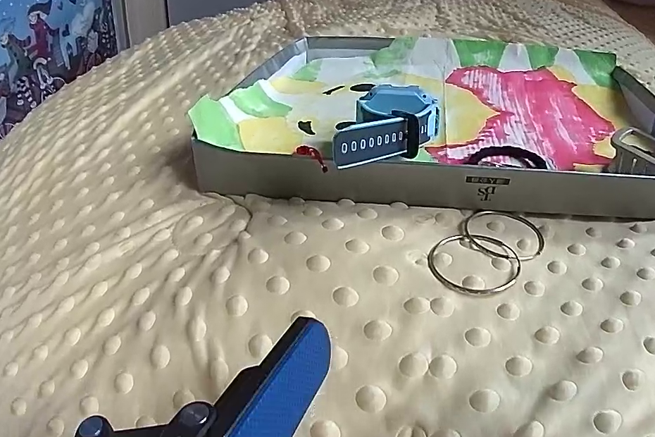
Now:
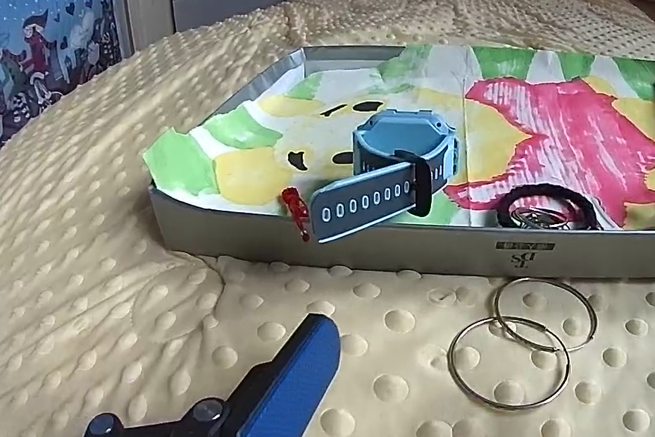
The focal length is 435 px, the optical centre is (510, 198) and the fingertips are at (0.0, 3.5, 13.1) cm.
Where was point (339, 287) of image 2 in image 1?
[346, 212]
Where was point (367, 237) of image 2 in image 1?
[370, 170]
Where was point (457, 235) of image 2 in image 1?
[437, 169]
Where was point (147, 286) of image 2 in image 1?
[185, 217]
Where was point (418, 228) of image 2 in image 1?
[408, 163]
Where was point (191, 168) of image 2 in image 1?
[221, 128]
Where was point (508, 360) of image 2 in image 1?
[474, 262]
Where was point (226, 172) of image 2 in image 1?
[248, 134]
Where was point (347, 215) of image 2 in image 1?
[358, 150]
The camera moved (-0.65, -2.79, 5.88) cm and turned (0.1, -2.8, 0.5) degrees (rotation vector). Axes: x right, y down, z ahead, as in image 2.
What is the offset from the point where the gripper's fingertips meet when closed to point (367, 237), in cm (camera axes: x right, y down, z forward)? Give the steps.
Match in image 1: (370, 170)
Lens distortion: small
Corrected for the turn = (370, 170) rotated by (-0.1, 2.8, -0.5) degrees = (393, 172)
Parallax in y = 172 - 237 = -65 px
Pixels from centre = 172 - 198 = -26 px
Depth = (focal length * move down - pixels from centre * move ahead) / parallax = (435 * (-2.79) - (-26) * 5.88) / (-65) = (-1213.65 - (-152.88)) / (-65) = -1060.77 / (-65) = 16.3 cm
Right of the camera ≈ -5.6 cm
Down from the camera ≈ 1.5 cm
Offset = (right, down, depth) - fingertips = (-5.6, 1.5, 16.3) - (0.0, 3.5, 13.1) = (-5.6, -2.0, 3.2) cm
Would closing now pinch that exact spot? no
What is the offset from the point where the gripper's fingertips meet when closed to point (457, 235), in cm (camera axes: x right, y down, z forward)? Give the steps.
Match in image 1: (437, 169)
Lens distortion: small
Corrected for the turn = (437, 169) rotated by (-0.1, 2.8, -0.5) degrees = (458, 171)
Parallax in y = 171 - 235 = -64 px
Pixels from centre = 171 - 198 = -27 px
Depth = (focal length * move down - pixels from centre * move ahead) / parallax = (435 * (-2.79) - (-27) * 5.88) / (-64) = (-1213.65 - (-158.76)) / (-64) = -1054.89 / (-64) = 16.5 cm
Right of the camera = (x - centre x) * depth / focal length = (457 - 510) * 16.5 / 435 = -2.0 cm
Down from the camera = (y - centre y) * depth / focal length = (235 - 198) * 16.5 / 435 = 1.4 cm
Offset = (right, down, depth) - fingertips = (-2.0, 1.4, 16.5) - (0.0, 3.5, 13.1) = (-2.0, -2.1, 3.4) cm
Would closing now pinch that exact spot? no
